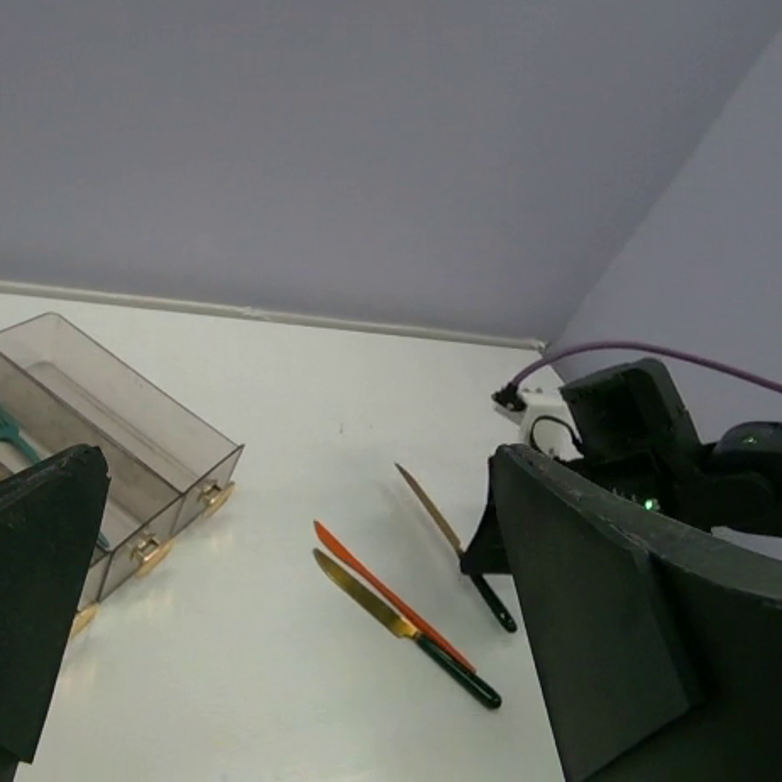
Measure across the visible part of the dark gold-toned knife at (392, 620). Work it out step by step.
Physical size ≈ 18.9 cm
Endpoints: (315, 558), (498, 705)
Size in the image = √((498 − 315)² + (705 − 558)²) = 235 px
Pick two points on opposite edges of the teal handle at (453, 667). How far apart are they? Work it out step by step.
Physical size ≈ 8.3 cm
Endpoints: (416, 635), (498, 706)
Size in the image = √((498 − 416)² + (706 − 635)²) = 108 px
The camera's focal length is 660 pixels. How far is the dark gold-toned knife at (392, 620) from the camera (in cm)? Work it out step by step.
Depth = focal length × physical size / size in the image = 660 × 18.9 / 235 = 53.1 cm
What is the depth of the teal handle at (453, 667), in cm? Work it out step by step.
Depth = focal length × physical size / size in the image = 660 × 8.3 / 108 = 50.7 cm
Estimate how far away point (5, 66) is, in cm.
59.7
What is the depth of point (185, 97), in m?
0.667
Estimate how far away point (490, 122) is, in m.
0.801
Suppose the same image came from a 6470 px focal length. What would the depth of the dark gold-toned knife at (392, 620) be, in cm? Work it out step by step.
Depth = focal length × physical size / size in the image = 6470 × 18.9 / 235 = 520.4 cm
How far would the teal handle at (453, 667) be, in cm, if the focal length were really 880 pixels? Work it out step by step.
Depth = focal length × physical size / size in the image = 880 × 8.3 / 108 = 67.6 cm
